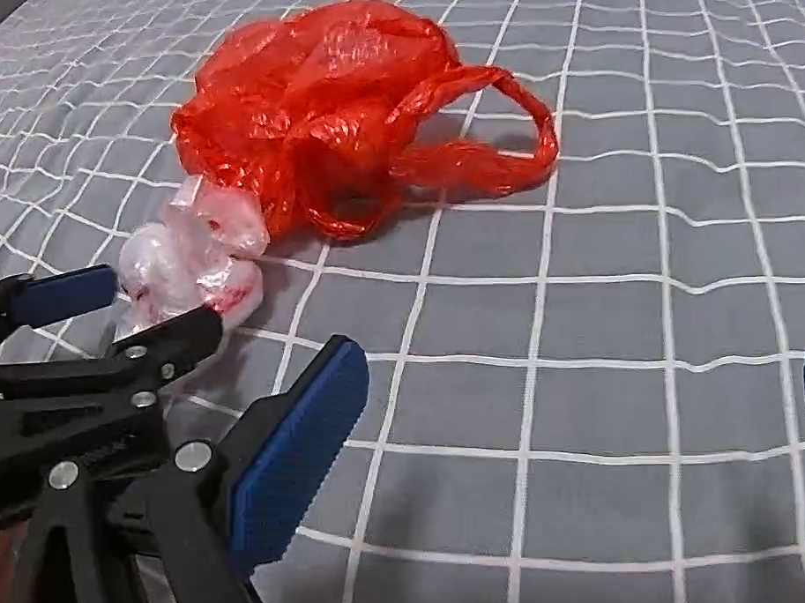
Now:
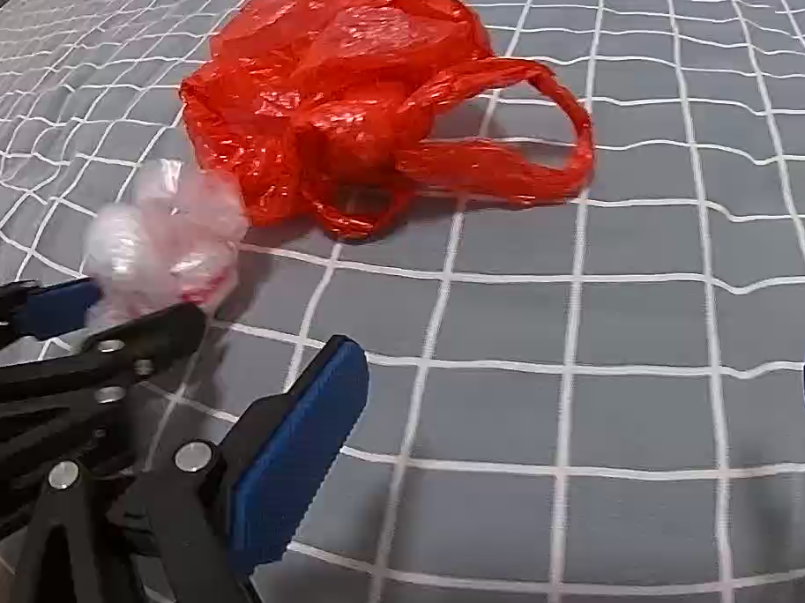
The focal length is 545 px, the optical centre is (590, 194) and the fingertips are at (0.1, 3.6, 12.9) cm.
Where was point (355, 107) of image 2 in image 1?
[348, 119]
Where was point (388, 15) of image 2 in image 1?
[369, 37]
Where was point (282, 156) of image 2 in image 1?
[280, 172]
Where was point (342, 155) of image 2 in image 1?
[340, 163]
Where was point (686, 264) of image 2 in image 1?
[645, 265]
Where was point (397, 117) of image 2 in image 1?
[387, 126]
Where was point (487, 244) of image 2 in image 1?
[460, 248]
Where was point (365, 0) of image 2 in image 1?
[346, 25]
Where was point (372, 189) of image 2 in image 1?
[357, 198]
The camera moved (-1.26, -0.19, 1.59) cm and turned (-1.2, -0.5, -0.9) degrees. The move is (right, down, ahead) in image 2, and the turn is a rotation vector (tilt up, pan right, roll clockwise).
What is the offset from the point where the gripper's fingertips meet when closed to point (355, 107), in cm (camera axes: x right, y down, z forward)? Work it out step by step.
In image 1: (348, 119)
Lens distortion: too large to triangulate
Depth ≈ 17.8 cm
Right of the camera ≈ -8.3 cm
Down from the camera ≈ -3.1 cm
From the fingertips = (right, down, depth) - fingertips = (-8.3, -3.1, 17.8) - (0.1, 3.6, 12.9) = (-8.4, -6.7, 4.9) cm
Between the fingers? no
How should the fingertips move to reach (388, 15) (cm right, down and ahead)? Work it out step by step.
In image 1: (369, 37)
Lens distortion: too large to triangulate
Depth ≈ 19.1 cm
Right of the camera ≈ -7.8 cm
Down from the camera ≈ -6.9 cm
From the fingertips = (right, down, depth) - fingertips = (-7.8, -6.9, 19.1) - (0.1, 3.6, 12.9) = (-7.9, -10.5, 6.2) cm
Between the fingers? no
